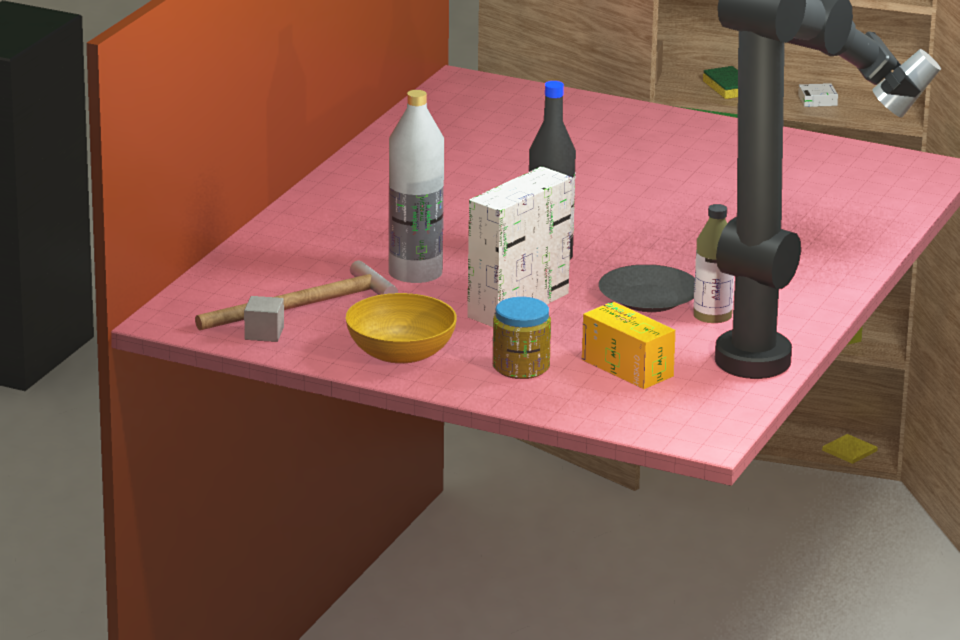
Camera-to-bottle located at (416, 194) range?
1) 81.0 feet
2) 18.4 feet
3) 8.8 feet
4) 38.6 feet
2
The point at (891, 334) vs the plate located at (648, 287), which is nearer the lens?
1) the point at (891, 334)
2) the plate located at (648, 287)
2
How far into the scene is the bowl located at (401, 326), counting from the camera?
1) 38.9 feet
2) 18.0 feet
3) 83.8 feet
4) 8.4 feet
2
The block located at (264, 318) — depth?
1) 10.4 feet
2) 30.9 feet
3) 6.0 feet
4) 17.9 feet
4
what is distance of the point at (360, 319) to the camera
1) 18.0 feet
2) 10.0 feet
1
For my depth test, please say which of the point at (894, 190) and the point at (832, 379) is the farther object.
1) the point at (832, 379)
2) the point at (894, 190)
1
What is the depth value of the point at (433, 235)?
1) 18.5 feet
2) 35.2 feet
1
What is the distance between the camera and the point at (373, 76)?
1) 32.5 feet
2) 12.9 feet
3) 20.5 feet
3
